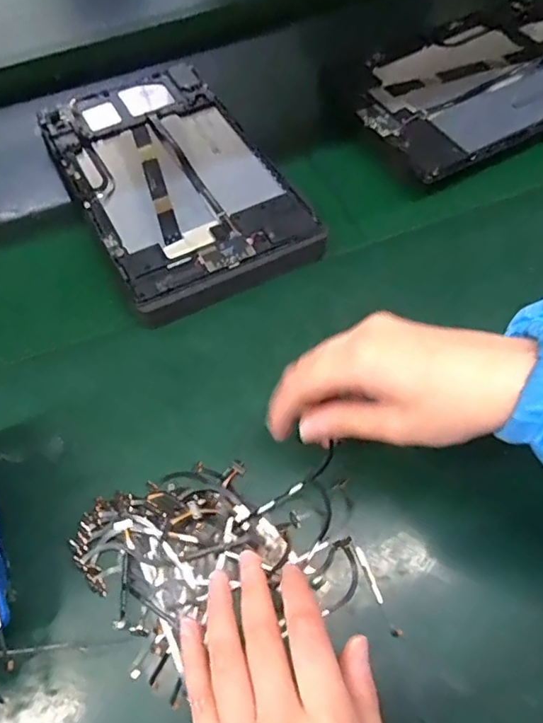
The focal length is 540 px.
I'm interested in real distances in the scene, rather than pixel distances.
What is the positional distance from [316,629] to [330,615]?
0.066 meters

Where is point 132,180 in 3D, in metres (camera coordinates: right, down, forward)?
(-0.116, -0.146, 0.443)

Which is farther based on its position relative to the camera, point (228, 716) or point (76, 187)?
point (76, 187)

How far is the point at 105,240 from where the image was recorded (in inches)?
16.05

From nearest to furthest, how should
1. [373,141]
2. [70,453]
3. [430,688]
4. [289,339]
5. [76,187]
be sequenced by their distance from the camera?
[430,688] < [70,453] < [289,339] < [76,187] < [373,141]

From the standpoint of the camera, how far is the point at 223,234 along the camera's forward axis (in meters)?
0.412

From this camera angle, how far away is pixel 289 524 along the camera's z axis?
1.088 feet

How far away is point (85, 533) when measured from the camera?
31.4 cm

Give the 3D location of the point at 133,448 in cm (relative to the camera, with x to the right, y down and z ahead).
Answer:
(-9.3, 5.9, 34.7)

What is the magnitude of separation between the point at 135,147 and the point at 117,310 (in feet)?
0.510

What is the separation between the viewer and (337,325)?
0.407m

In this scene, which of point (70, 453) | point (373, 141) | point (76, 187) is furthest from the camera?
point (373, 141)

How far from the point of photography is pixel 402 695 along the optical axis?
0.954ft

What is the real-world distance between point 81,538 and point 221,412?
4.74 inches

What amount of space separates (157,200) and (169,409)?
176 mm

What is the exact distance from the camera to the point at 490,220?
1.519 feet

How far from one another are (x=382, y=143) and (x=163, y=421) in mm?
300

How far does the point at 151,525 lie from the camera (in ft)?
1.037

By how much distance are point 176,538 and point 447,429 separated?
0.163 m

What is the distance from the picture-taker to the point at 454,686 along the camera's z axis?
0.296 m

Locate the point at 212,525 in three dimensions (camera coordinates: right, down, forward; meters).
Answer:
(-0.038, 0.102, 0.325)

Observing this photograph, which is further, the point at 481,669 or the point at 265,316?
the point at 265,316

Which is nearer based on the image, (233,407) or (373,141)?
(233,407)
